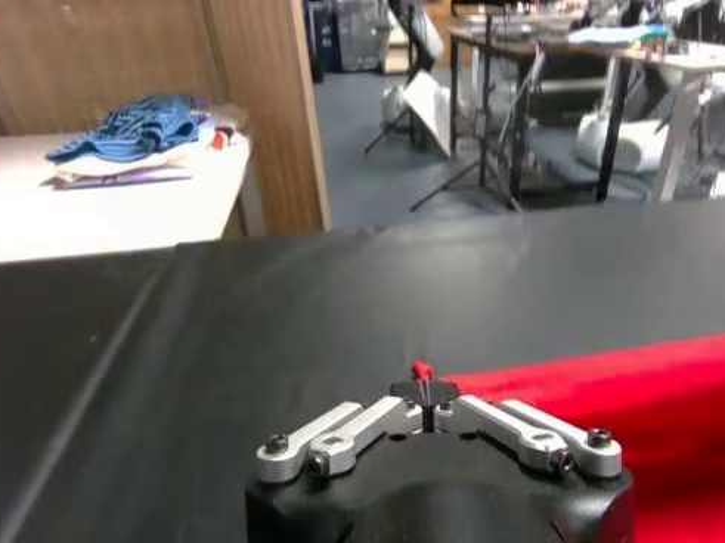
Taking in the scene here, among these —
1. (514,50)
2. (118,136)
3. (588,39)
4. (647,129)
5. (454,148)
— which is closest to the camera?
(118,136)

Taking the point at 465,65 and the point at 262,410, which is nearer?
the point at 262,410

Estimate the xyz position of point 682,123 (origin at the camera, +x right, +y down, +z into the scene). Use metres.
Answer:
(1.083, -0.502, 1.544)

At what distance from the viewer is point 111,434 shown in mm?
339

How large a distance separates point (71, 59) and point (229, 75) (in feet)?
1.096

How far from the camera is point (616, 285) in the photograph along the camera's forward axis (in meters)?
0.438

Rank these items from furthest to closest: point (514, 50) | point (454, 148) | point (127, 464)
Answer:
point (454, 148)
point (514, 50)
point (127, 464)

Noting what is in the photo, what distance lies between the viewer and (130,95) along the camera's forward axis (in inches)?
47.69

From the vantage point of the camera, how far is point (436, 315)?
0.423m

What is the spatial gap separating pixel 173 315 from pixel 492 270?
304 millimetres

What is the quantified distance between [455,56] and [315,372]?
2934 mm

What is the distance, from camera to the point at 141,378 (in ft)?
1.268

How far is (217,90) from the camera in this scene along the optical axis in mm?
1271

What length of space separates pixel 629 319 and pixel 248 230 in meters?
0.900

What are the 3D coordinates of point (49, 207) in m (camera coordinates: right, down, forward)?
(-0.435, -0.090, 0.713)

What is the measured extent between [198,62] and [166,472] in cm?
115.2

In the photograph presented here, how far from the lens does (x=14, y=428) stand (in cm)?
35.4

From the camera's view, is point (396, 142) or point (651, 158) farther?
point (396, 142)

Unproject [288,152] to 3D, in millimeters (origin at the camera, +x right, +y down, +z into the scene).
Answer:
(-150, -245, 1020)

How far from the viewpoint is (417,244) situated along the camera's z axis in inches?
20.87

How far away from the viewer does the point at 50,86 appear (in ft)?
3.771

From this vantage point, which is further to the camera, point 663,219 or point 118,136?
point 118,136

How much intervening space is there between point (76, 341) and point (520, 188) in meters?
2.360
